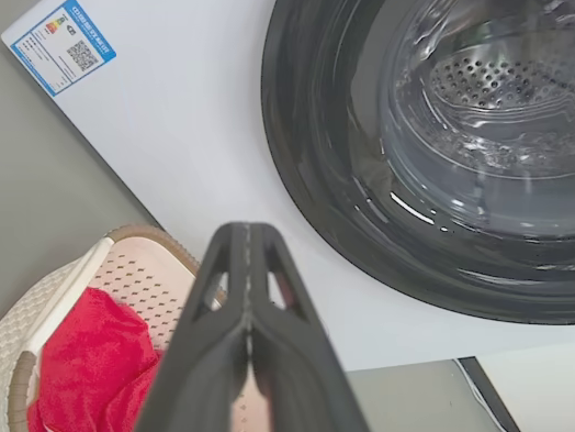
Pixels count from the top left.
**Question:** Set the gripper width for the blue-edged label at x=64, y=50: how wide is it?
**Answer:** 6.4 cm

